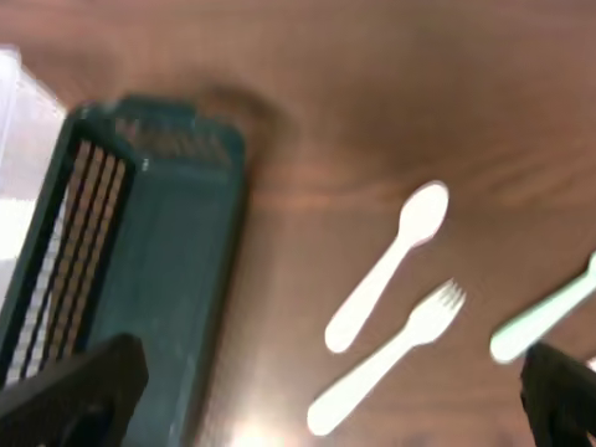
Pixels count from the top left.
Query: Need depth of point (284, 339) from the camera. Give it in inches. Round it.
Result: 13 inches
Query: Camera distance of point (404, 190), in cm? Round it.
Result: 35 centimetres
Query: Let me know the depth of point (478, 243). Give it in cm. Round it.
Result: 34 centimetres
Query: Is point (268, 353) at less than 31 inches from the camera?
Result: yep
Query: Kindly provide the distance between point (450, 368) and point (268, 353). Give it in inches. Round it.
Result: 6 inches
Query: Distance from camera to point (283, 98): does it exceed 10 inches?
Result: yep
